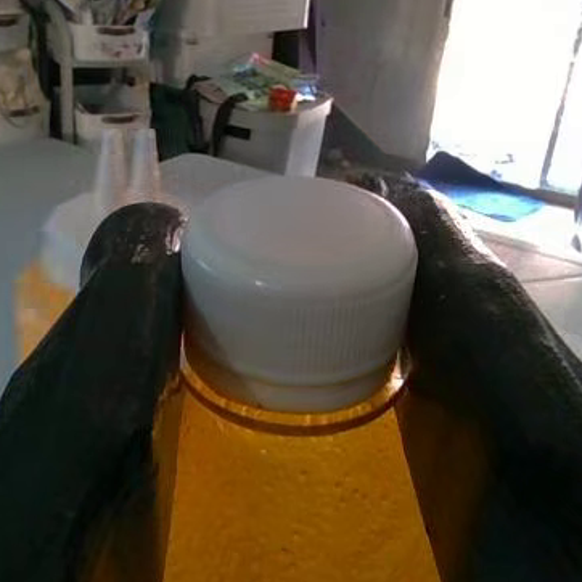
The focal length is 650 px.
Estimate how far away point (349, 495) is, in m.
0.079
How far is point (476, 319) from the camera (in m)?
0.067
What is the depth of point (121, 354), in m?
0.061
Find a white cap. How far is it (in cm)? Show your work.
Location: (299, 266)
Opposite edges: (187, 294), (410, 294)
Size in pixels = 410 - 187 = 223 px
Real size ~ 2.5 cm
Distance from the camera = focal length * real size / size in pixels = 650 * 2.5 / 223 = 7.3 cm
